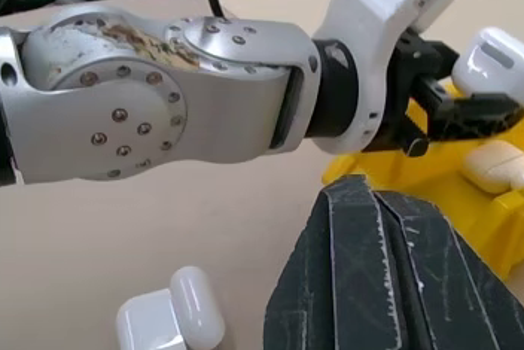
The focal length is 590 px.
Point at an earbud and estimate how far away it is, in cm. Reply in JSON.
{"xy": [161, 323], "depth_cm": 29.3}
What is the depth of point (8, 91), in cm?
20.1
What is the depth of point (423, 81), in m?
0.303
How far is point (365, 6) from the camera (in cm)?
27.2
